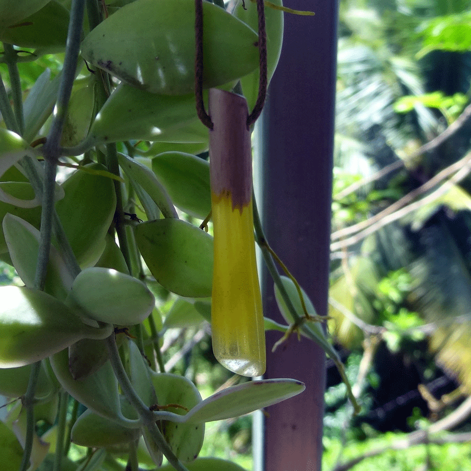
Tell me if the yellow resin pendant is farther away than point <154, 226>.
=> No
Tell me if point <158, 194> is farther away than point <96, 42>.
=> Yes
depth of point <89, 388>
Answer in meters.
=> 0.182 metres
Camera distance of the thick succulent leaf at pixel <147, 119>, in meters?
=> 0.168 metres
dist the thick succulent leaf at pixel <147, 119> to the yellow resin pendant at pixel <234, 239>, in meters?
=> 0.035 metres
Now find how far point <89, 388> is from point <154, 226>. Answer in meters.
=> 0.046 metres
